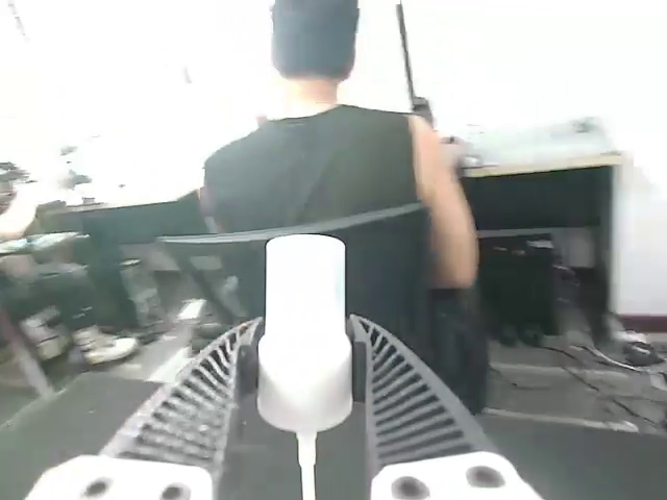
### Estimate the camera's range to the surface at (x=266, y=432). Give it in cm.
It's roughly 52.9 cm from the lens.

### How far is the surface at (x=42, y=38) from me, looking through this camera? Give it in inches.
Around 87.1 in.

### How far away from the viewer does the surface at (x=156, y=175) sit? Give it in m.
2.352 m or so.

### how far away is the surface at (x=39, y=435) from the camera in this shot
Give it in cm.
Maybe 62.0 cm.

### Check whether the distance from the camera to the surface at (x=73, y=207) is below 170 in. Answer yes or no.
Yes.

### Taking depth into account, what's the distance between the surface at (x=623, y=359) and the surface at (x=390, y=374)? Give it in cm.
It's about 153.5 cm.

